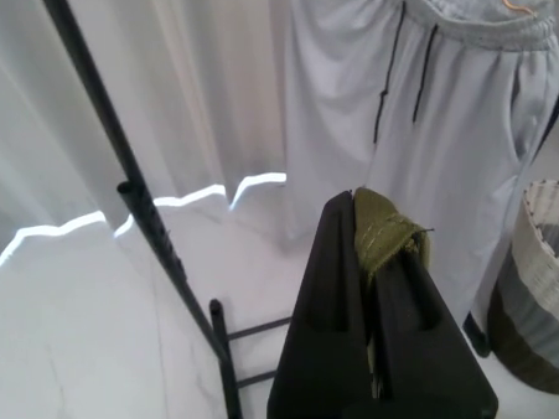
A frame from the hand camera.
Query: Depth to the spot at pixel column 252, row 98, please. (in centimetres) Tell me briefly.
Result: 131.3 cm from the camera.
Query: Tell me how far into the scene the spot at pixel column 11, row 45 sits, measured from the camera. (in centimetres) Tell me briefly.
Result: 100.0 cm, roughly.
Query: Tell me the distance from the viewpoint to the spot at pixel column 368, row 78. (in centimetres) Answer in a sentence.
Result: It's about 56.1 cm away.
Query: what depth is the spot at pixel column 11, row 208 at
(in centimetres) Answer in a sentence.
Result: The spot at pixel column 11, row 208 sits about 138.5 cm away.
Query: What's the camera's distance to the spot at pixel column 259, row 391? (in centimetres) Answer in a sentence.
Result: The camera is 110.0 cm from the spot at pixel column 259, row 391.
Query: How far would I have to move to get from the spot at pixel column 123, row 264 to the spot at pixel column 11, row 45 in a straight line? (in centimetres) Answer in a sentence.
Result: That's roughly 69.1 cm.
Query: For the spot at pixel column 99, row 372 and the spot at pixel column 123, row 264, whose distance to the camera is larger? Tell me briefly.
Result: The spot at pixel column 123, row 264, by depth.
